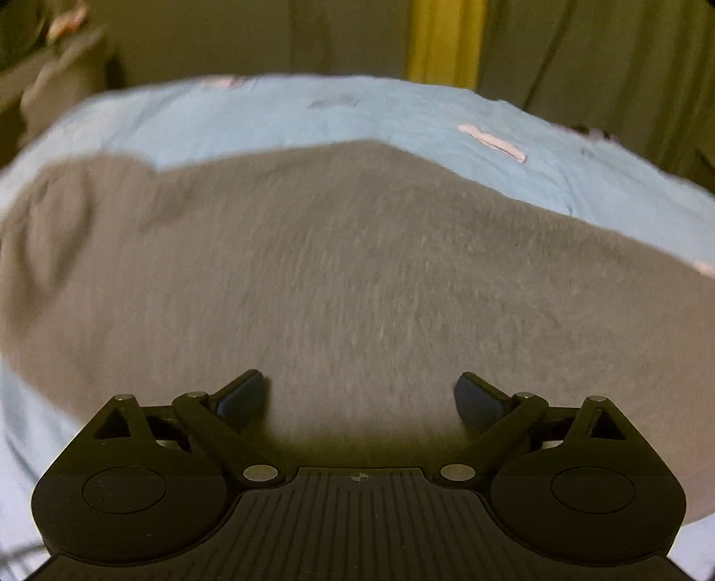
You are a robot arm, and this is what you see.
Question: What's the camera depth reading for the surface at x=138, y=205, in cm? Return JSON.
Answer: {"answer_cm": 21.1}

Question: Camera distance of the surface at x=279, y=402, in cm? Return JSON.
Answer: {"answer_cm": 14.9}

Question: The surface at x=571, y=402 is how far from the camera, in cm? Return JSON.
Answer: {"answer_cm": 15.0}

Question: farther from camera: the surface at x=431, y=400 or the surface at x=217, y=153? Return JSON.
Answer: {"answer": "surface at x=217, y=153"}

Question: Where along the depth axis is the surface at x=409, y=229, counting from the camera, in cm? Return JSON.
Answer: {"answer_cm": 21.3}

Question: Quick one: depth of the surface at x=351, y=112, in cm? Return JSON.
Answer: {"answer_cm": 36.9}

